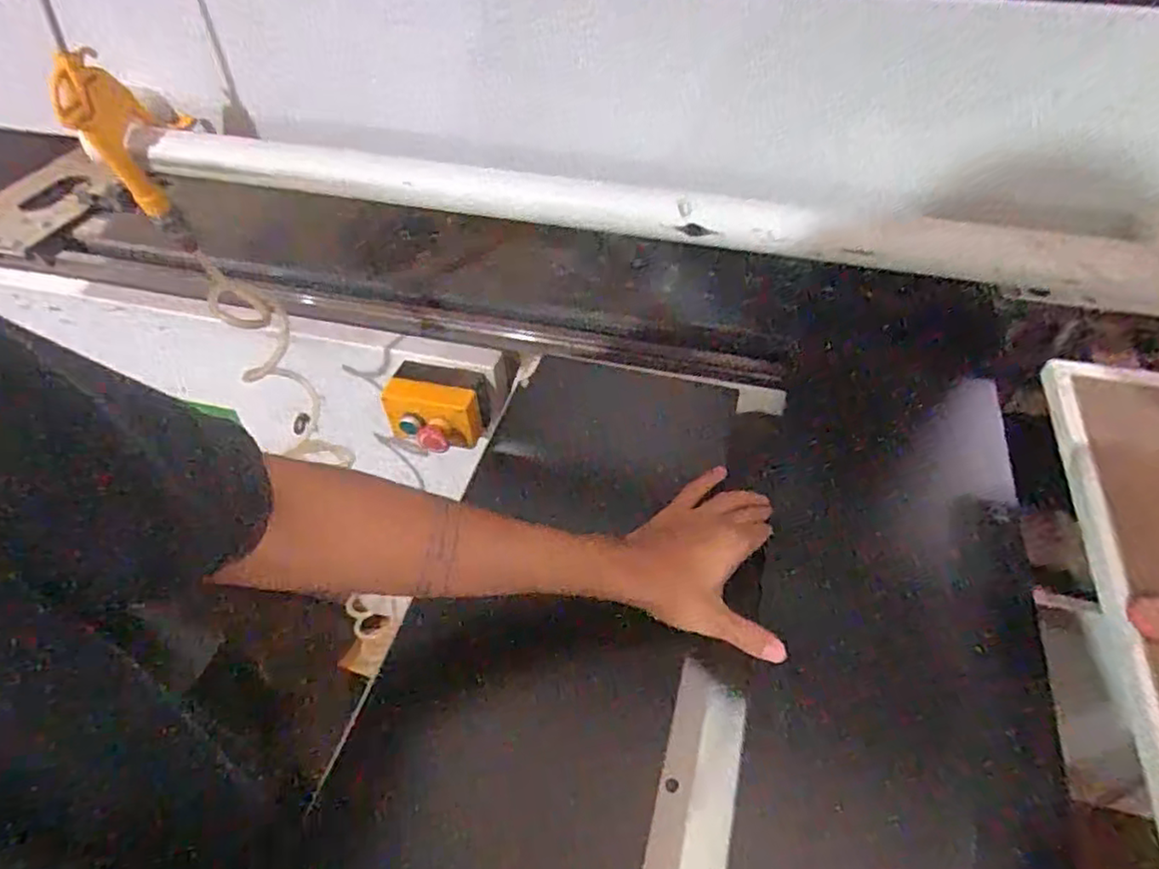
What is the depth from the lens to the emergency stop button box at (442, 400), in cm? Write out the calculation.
Edge pixels: (382, 406), (491, 406)
Physical size parallel to the image plane: about 13.1 cm
Size in the image = 491 - 382 = 109 px
Focal length: about 660 px
Depth = focal length * physical size / size in the image = 660 * 13.1 / 109 = 79.3 cm
